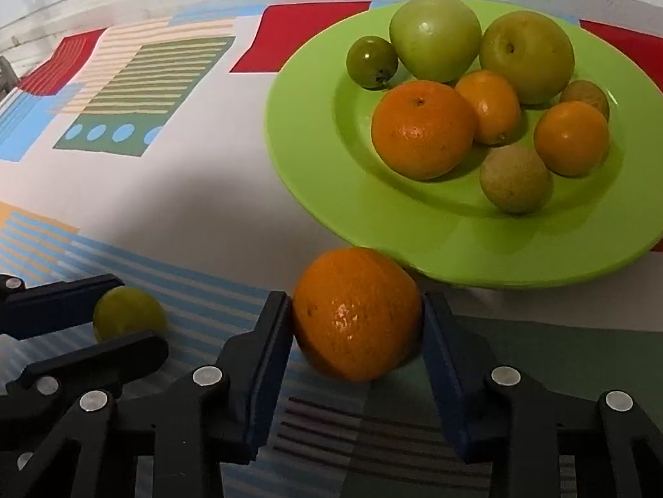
Does the right half of the photo contain less or more of the green plate at pixel (651,195) than the left half?
1: less
2: more
=> 2: more
Should a rope on the green plate at pixel (651,195) be pulled leftwards to centre it in the frame?
1: yes
2: no
=> 1: yes
